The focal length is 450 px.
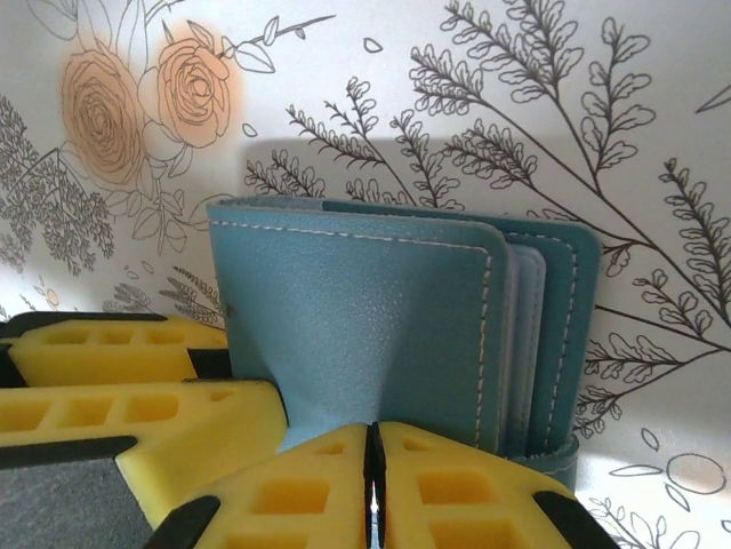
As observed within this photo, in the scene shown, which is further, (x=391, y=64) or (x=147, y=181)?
(x=147, y=181)

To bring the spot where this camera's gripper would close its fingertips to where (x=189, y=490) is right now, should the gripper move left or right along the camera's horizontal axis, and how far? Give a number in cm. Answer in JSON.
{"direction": "left", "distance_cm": 3.6}

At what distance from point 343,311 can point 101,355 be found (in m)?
0.068

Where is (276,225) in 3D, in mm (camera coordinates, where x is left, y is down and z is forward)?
(19, -10, 90)

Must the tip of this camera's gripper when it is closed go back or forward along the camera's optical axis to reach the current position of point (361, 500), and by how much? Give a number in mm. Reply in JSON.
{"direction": "back", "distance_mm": 31}

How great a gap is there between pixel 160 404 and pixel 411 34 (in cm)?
9.2

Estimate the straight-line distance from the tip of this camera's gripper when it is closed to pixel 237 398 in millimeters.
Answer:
32

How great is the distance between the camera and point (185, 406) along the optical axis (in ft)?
0.309

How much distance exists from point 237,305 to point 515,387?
64 millimetres

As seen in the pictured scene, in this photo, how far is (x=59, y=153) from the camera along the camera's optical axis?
150 mm

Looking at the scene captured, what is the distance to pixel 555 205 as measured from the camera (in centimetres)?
8.0

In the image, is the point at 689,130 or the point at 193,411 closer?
the point at 689,130

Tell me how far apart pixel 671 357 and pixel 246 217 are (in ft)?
0.281

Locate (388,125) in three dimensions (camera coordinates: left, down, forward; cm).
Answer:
(-0.4, -3.0, 9.1)

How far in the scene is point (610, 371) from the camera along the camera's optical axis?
0.085m

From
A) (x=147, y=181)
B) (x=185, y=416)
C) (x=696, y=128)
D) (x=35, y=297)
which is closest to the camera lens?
(x=696, y=128)

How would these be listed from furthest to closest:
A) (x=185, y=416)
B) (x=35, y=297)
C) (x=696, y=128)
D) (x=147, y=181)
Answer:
(x=35, y=297) → (x=147, y=181) → (x=185, y=416) → (x=696, y=128)

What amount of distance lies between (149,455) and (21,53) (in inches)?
5.60

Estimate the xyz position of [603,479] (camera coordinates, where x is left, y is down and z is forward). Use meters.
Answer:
(-0.049, 0.043, 0.092)

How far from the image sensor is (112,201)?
0.473 feet

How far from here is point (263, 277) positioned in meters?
0.097

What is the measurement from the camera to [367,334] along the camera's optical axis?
0.089 meters

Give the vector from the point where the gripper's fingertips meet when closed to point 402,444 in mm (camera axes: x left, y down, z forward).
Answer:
(-5, -5, -13)

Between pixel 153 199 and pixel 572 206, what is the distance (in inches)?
4.55

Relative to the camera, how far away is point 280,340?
0.101m

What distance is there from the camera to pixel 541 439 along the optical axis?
89 millimetres
